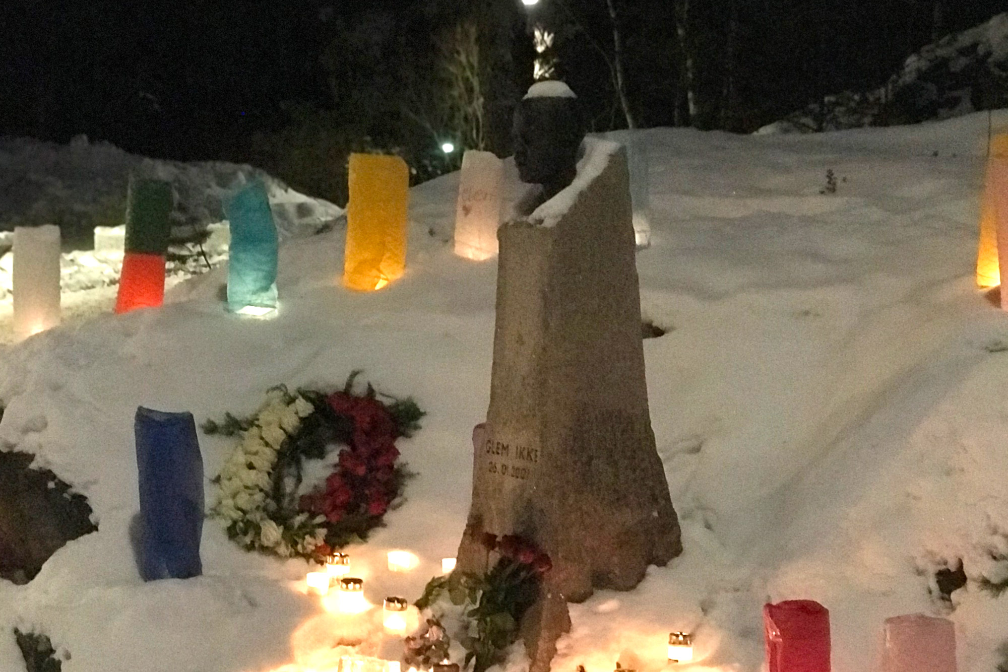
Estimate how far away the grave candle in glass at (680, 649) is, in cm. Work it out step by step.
Endpoints: (679, 631), (679, 662)
Actual size ≈ 11.8 cm
Apparent size = 662 − 631 = 31 px
Focal length ≈ 1080 px
Distance from the camera = focal length × actual size / apparent size = 1080 × 11.8 / 31 = 411.1 cm
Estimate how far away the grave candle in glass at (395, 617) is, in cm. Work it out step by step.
Endpoints: (395, 596), (394, 634)
Actual size ≈ 15.5 cm
Apparent size = √((395 − 394)² + (634 − 596)²) = 38 px
Distance from the camera = focal length × actual size / apparent size = 1080 × 15.5 / 38 = 440.5 cm
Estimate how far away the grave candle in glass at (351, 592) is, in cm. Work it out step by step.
Endpoints: (353, 576), (353, 613)
Actual size ≈ 15.5 cm
Apparent size = 613 − 576 = 37 px
Distance from the camera = focal length × actual size / apparent size = 1080 × 15.5 / 37 = 452.4 cm
